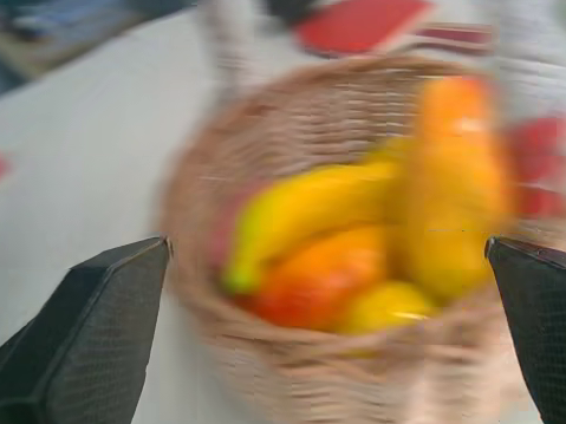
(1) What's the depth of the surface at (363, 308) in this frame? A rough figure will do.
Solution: 20 centimeters
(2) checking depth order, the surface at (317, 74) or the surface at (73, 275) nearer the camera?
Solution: The surface at (73, 275)
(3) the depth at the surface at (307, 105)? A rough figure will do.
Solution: 30 centimeters
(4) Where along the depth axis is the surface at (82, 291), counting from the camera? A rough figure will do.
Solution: 7 centimeters
